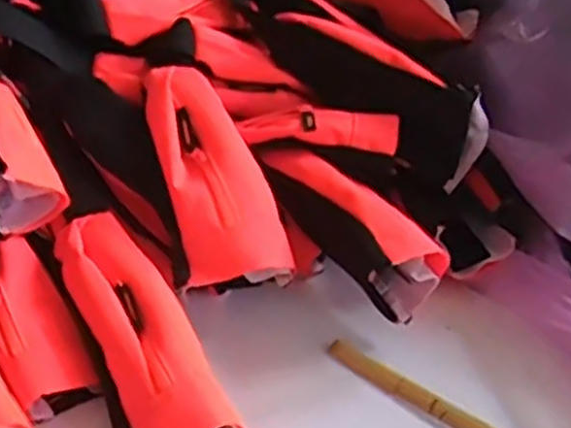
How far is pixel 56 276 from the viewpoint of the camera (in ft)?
2.027

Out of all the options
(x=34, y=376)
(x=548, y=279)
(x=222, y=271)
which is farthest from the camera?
(x=548, y=279)

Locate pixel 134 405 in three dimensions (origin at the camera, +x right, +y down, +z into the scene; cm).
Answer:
(-10.4, 13.2, 52.9)

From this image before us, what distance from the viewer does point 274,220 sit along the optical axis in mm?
640

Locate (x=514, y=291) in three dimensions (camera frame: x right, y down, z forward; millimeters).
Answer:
(199, 68, 687)

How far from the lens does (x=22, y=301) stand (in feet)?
1.924

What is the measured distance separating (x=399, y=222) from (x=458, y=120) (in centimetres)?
12.5

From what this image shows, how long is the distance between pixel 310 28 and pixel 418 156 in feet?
0.527

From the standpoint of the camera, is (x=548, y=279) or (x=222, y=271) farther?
(x=548, y=279)

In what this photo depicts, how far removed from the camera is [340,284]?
0.687 metres

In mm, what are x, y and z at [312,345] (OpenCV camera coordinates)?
(22, 110, 645)

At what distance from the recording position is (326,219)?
65.8cm

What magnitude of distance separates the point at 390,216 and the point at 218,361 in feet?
0.590

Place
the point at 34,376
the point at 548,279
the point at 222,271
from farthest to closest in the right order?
the point at 548,279 > the point at 222,271 > the point at 34,376

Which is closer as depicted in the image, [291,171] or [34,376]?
[34,376]

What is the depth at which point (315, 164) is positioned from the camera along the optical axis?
0.677 meters

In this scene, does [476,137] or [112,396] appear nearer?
[112,396]

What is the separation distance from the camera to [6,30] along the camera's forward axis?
2.214ft

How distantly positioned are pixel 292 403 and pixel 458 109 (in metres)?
0.294

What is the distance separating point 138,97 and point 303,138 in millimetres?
153

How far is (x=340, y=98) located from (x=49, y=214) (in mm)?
316

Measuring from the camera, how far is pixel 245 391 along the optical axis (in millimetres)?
597

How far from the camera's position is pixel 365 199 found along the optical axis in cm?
64.3
